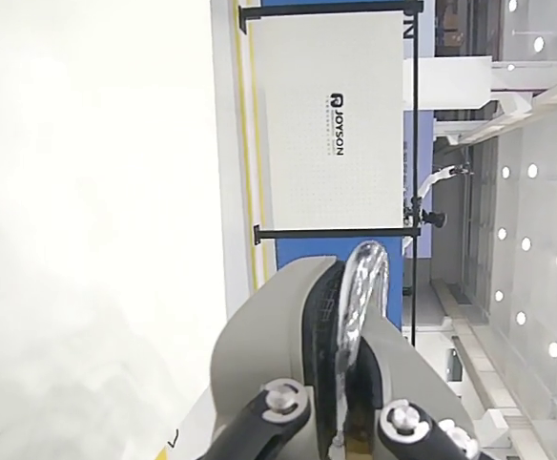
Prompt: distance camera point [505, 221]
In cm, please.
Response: Somewhere near 734.5 cm.

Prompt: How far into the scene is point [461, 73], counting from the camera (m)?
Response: Roughly 5.529 m.

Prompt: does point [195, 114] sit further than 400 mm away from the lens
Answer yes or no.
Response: Yes.

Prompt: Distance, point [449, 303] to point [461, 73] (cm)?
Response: Just about 367.8 cm.

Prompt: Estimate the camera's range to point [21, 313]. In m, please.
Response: That's 0.328 m.

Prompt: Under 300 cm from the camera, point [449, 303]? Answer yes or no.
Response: No.

